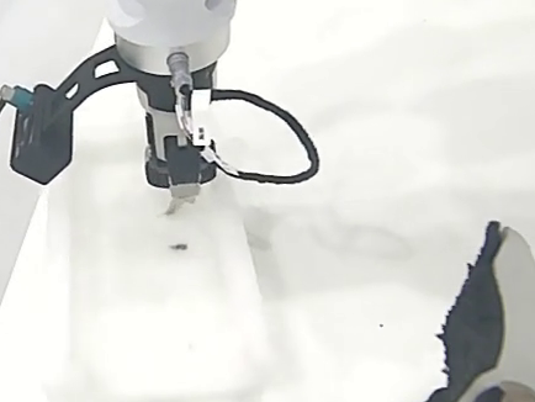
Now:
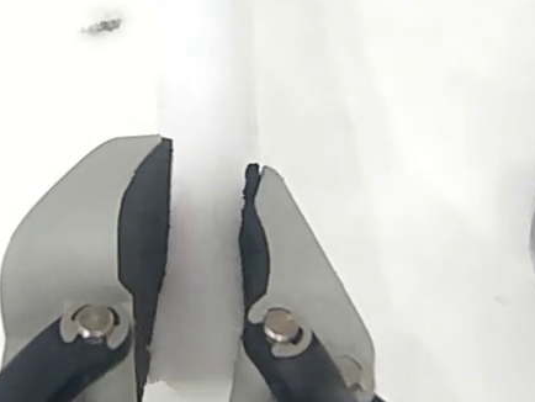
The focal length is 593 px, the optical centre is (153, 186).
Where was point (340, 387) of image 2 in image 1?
on the gripper
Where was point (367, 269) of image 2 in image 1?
out of view
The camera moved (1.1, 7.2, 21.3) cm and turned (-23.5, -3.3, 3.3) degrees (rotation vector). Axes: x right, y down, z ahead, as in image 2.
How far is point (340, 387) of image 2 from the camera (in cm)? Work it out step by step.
Same point in image 1: it moves with the camera, so can't triangulate
Depth ≈ 7.8 cm
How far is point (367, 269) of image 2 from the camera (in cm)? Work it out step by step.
Same point in image 1: out of view, so can't triangulate
Depth ≈ 21.3 cm
